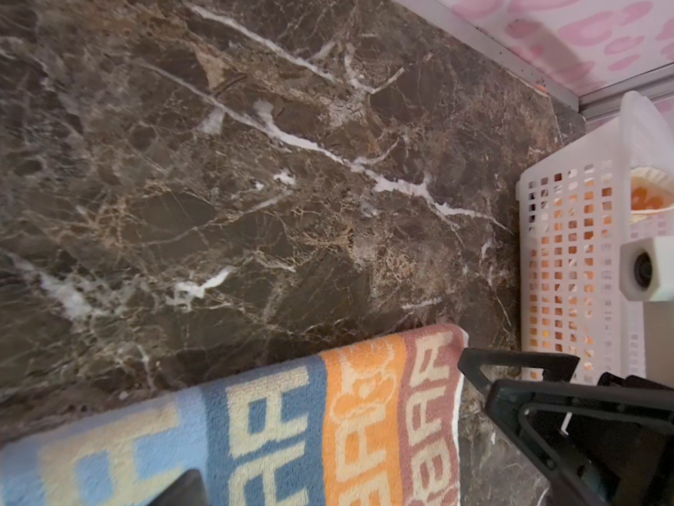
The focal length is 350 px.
- In a right-to-left scan of the image, is the white basket located at (572, 192) met after or before the midpoint?
- before
- Which way should the wrist camera pan, left or right, to bring the white basket located at (572, 192) to the middle of the image?
- right
